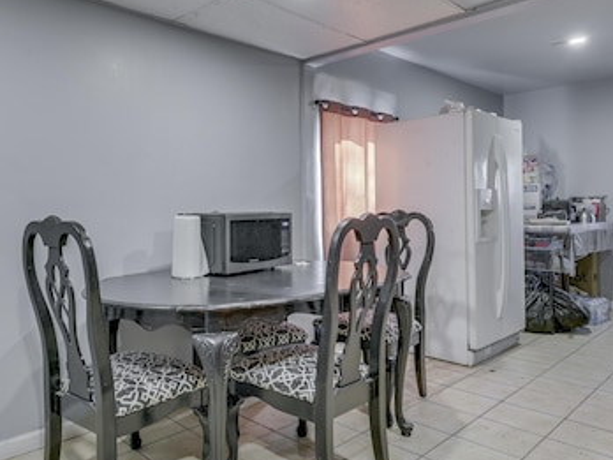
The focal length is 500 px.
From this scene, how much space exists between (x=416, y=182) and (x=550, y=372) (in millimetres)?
1526

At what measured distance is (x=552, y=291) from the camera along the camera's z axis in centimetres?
476

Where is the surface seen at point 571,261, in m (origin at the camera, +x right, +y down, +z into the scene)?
(2.15, 0.25, 4.61)

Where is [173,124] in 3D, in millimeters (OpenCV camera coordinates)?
(-790, -621, 2829)

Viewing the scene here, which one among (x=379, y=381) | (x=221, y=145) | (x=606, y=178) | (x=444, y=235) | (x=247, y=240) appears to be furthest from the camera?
(x=606, y=178)

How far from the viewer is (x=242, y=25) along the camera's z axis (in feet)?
9.53

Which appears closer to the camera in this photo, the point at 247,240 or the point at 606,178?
the point at 247,240

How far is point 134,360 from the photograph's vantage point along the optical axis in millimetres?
1991

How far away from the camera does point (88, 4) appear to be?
241cm

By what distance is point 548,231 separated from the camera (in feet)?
15.0

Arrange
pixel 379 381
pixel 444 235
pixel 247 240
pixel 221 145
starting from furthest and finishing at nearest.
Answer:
pixel 444 235 → pixel 221 145 → pixel 247 240 → pixel 379 381

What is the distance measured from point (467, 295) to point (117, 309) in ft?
8.22

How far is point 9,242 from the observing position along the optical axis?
84.2 inches

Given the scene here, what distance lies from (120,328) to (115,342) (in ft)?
1.51

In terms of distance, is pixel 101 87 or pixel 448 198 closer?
pixel 101 87

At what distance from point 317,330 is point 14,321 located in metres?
1.43

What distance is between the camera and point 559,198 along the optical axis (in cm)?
580

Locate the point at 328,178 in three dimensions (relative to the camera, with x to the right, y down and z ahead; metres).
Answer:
(0.14, -0.39, 3.82)

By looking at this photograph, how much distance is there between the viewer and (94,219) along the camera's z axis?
2458 mm

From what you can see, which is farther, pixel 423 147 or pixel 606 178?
pixel 606 178

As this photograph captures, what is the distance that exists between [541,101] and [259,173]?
12.8 ft

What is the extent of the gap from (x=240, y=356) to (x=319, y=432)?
1.64 ft

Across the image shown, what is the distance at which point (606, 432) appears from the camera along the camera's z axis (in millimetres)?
2766
